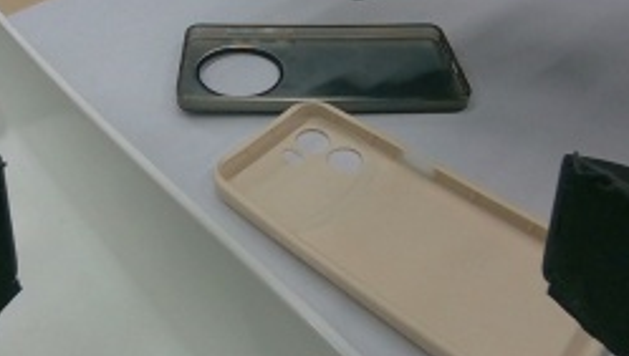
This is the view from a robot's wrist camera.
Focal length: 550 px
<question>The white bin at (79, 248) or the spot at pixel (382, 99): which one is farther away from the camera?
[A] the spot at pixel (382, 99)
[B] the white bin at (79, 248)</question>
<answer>[A]</answer>
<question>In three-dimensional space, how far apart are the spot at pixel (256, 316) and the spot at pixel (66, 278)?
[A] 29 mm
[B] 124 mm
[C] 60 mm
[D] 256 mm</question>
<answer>[B]</answer>
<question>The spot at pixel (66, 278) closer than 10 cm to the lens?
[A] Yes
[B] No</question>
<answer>[B]</answer>
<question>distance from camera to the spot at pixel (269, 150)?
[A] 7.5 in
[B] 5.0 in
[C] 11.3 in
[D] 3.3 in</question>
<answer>[C]</answer>
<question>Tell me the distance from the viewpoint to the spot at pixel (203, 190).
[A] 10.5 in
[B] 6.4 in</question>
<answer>[A]</answer>
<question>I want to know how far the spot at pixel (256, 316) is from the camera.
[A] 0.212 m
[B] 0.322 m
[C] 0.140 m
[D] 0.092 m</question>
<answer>[C]</answer>
